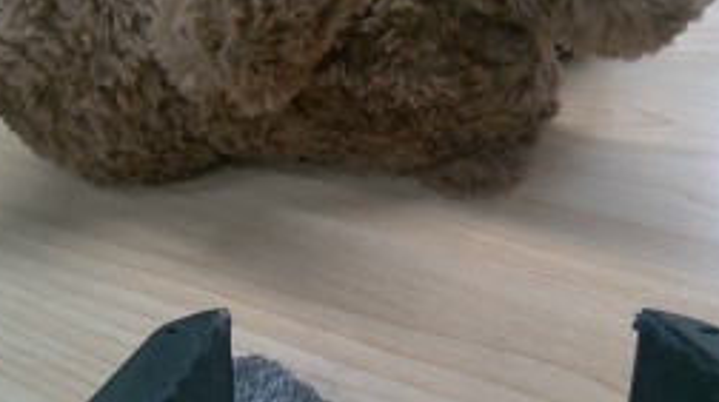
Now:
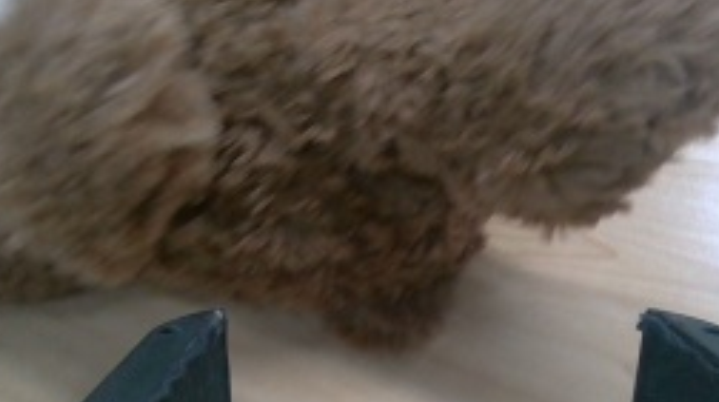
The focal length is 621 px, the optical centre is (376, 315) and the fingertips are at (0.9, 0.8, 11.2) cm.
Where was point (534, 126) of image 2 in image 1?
out of view
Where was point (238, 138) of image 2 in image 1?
out of view
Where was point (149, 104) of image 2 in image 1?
out of view
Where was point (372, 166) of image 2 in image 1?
[483, 10]
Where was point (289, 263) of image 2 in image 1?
[411, 100]
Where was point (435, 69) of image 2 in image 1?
out of view
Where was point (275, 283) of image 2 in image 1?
[394, 125]
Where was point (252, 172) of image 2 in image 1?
[387, 15]
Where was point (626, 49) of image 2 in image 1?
out of view
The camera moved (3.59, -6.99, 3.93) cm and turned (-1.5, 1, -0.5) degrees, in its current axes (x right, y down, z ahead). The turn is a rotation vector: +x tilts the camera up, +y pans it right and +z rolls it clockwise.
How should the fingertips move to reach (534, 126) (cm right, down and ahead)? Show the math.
Match in image 1: out of view, so can't triangulate
Estimated depth ≈ 15.2 cm
Right of the camera = (x - centre x) × depth / focal length = (534 - 376) × 15.2 / 621 = 3.9 cm
Down from the camera = (y - centre y) × depth / focal length = (126 - 315) × 15.2 / 621 = -4.6 cm
Offset = (right, down, depth) - fingertips = (3.9, -4.6, 15.2) - (0.9, 0.8, 11.2) = (3.0, -5.4, 4.0) cm
Is that point where the fingertips would close? no
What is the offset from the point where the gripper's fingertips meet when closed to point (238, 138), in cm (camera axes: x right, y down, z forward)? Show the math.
Match in image 1: out of view, so can't triangulate
Estimated depth ≈ 16.9 cm
Right of the camera = (x - centre x) × depth / focal length = (238 - 376) × 16.9 / 621 = -3.8 cm
Down from the camera = (y - centre y) × depth / focal length = (138 - 315) × 16.9 / 621 = -4.8 cm
Offset = (right, down, depth) - fingertips = (-3.8, -4.8, 16.9) - (0.9, 0.8, 11.2) = (-4.7, -5.6, 5.7) cm
Is that point where the fingertips would close? no
